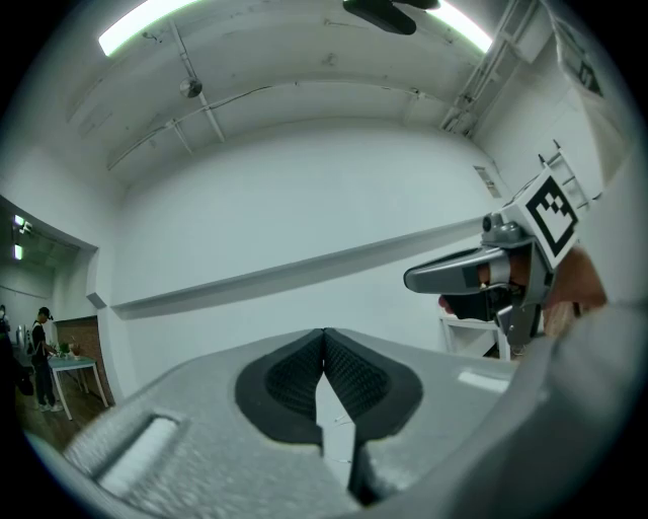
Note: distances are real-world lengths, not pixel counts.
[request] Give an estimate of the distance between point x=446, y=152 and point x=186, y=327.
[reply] 346.8 centimetres
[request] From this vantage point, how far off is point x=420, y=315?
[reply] 106.1 centimetres
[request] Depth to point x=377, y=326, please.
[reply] 103.7 centimetres
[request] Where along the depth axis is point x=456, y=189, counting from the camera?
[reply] 128.3 centimetres
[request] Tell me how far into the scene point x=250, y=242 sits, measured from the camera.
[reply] 102.1 centimetres
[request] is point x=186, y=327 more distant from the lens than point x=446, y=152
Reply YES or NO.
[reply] NO
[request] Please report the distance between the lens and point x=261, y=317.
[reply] 103.2 centimetres
